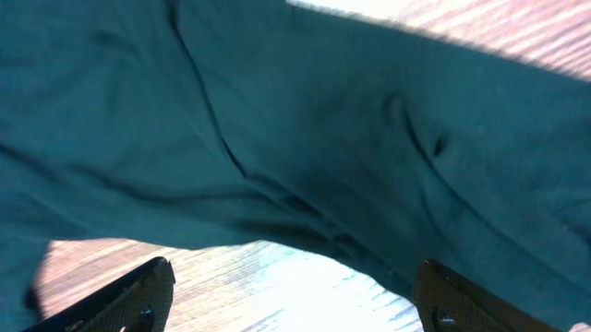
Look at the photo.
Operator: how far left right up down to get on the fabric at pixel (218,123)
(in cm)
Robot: Left 5.1 cm / up 1.3 cm.
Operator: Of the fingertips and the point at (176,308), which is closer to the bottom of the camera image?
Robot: The point at (176,308).
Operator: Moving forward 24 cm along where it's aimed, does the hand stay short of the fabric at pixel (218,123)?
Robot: No.
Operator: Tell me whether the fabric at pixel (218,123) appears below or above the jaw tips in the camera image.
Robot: Above.
